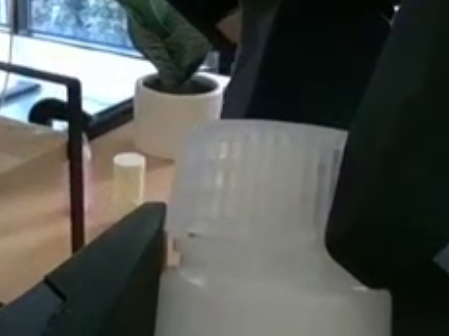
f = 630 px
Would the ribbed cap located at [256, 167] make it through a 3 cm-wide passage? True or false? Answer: true
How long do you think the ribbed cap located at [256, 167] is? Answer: It measures roughly 2.4 cm.
